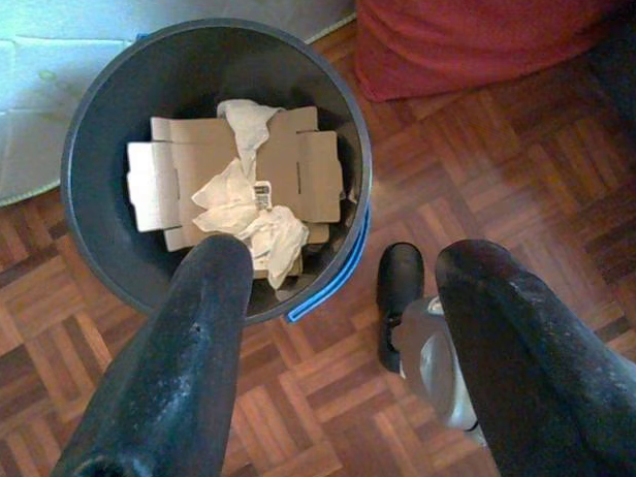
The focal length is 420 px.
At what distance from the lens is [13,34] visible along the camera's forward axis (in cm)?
39.0

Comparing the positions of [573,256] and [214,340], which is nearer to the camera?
[214,340]

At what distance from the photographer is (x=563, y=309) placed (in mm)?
69

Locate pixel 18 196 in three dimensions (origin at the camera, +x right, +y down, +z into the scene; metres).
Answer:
(-0.474, -0.066, 0.642)

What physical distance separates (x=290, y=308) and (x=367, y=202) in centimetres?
11.8

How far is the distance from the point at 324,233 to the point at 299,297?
4.97 inches

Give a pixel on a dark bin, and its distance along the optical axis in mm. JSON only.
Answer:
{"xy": [117, 247], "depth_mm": 442}

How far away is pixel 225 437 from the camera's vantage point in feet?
0.25

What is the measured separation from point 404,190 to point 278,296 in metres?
0.33

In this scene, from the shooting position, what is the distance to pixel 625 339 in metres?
0.64

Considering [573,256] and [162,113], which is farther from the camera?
[573,256]

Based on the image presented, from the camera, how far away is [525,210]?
0.65 m

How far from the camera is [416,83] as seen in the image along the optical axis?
60.5 centimetres

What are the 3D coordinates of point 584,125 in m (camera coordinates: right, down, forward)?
(0.422, -0.179, 0.653)

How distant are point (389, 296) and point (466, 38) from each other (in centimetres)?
36.2

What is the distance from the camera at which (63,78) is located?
0.47 metres

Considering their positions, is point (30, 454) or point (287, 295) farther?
point (30, 454)

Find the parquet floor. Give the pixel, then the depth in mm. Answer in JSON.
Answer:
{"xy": [323, 401], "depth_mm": 651}

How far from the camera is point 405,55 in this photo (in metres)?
0.53
